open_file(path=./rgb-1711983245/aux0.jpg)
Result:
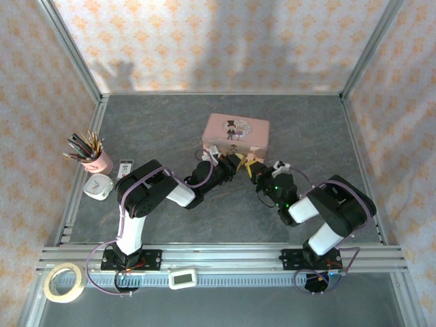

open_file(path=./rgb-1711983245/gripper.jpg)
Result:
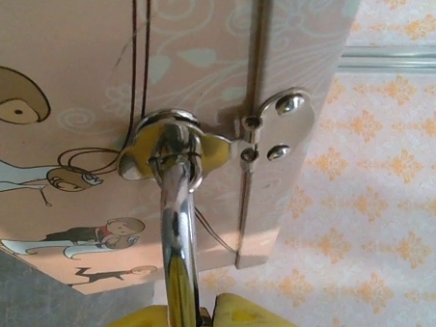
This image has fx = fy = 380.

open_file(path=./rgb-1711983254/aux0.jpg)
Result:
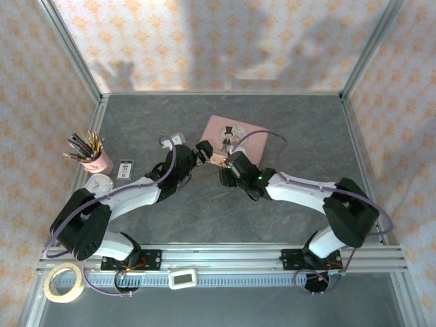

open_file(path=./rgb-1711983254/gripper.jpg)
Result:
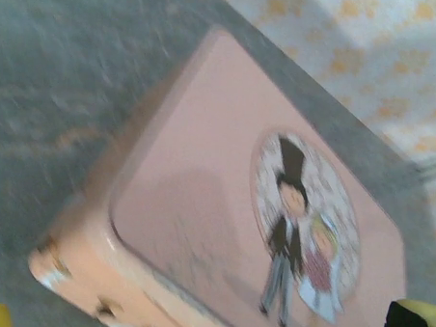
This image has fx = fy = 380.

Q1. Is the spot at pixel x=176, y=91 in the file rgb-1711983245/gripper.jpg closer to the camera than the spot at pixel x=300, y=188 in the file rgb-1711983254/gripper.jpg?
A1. yes

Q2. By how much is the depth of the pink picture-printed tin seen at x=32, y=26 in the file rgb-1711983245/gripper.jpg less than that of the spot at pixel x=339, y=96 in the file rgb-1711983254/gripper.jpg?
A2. 583 millimetres

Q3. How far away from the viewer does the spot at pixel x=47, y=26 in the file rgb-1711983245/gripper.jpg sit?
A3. 53 millimetres

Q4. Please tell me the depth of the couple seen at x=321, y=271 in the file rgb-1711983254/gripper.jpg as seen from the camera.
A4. 230 millimetres

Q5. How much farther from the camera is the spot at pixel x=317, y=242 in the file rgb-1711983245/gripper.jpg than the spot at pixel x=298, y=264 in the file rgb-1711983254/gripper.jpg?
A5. 418 millimetres

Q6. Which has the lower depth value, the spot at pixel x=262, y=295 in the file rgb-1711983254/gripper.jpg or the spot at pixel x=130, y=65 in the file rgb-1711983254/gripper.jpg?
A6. the spot at pixel x=262, y=295 in the file rgb-1711983254/gripper.jpg

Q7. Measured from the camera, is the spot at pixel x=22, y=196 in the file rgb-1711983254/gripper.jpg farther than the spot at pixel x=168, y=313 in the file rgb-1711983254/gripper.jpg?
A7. yes

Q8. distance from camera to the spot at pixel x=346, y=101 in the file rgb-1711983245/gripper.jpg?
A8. 709 millimetres

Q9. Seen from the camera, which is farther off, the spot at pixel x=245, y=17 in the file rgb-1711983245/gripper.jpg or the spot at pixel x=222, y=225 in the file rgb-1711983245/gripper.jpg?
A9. the spot at pixel x=222, y=225 in the file rgb-1711983245/gripper.jpg

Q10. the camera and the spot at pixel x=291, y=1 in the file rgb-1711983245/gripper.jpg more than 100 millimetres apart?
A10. no

